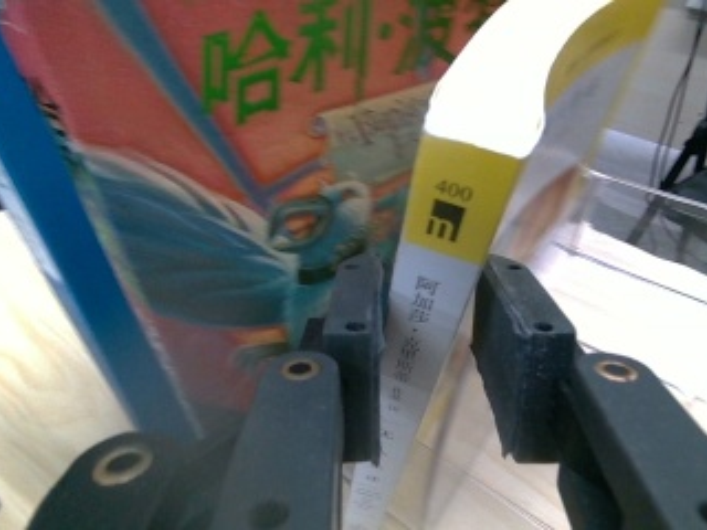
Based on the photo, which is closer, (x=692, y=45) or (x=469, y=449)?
(x=469, y=449)

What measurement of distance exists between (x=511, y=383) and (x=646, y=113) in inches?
56.78

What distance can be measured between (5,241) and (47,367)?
0.482 feet

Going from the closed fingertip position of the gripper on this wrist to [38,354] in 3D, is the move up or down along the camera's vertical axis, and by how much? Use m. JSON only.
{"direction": "down", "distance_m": 0.050}

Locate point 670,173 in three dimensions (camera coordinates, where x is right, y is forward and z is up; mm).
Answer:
(615, 886, 178)

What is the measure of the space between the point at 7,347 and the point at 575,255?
40.3 cm

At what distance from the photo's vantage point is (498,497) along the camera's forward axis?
24.0 cm

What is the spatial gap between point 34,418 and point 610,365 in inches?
12.30

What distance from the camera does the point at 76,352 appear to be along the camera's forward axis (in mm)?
315

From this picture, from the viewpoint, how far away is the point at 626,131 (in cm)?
130.4

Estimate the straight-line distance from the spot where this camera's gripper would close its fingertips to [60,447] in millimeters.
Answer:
252

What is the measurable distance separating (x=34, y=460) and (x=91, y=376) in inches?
2.05

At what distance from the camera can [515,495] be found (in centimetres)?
24.0

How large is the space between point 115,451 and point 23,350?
0.313 meters

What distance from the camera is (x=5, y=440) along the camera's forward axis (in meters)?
0.273

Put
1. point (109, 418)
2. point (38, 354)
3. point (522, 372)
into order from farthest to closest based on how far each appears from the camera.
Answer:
point (38, 354)
point (109, 418)
point (522, 372)

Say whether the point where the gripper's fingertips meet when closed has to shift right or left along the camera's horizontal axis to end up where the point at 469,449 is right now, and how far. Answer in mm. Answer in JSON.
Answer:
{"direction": "right", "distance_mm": 46}

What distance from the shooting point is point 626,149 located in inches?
52.83

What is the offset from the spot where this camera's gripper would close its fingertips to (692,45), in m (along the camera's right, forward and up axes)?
(0.769, 0.940, 0.517)

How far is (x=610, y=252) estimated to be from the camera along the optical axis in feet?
1.189

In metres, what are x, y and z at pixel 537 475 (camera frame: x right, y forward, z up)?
(0.098, 0.248, -0.112)

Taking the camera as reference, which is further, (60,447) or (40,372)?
(40,372)

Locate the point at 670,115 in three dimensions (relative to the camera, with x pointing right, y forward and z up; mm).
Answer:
(814, 1171, 384)

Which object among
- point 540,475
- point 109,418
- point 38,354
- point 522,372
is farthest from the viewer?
point 38,354

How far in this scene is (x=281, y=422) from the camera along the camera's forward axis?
6.1cm

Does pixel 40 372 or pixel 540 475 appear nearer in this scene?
pixel 540 475

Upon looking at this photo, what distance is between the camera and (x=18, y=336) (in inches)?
12.79
